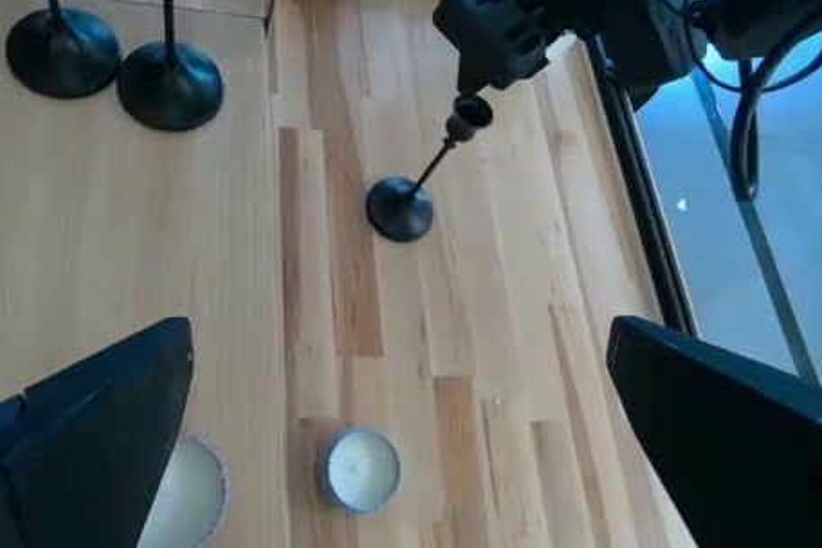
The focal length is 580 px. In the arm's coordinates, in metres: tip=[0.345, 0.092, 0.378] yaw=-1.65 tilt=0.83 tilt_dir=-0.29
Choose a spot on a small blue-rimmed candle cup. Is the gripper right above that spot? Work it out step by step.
Small blue-rimmed candle cup: pixel (359, 465)
Where the gripper would land: (278, 455)
Offset right in the picture ≈ 0.076 m
Offset up in the picture ≈ 0.005 m
Picture right, in the arm's axes = (cos(yaw), sin(yaw)) = (cos(-1.65), sin(-1.65)) = (-0.079, -0.997)
Picture up, in the arm's axes = (-sin(yaw), cos(yaw)) = (0.997, -0.079)
Move = offset right * picture right + offset up * picture up = 0.076 * (-0.079, -0.997) + 0.005 * (0.997, -0.079) = (-0.001, -0.076) m
Goal = tip + move = (0.345, 0.092) + (-0.001, -0.076) = (0.344, 0.016) m
Length of the move = sqrt((-0.001)^2 + (-0.076)^2) = 0.076 m
Lined up (within 0.02 m)? 0.076 >= 0.02, so no
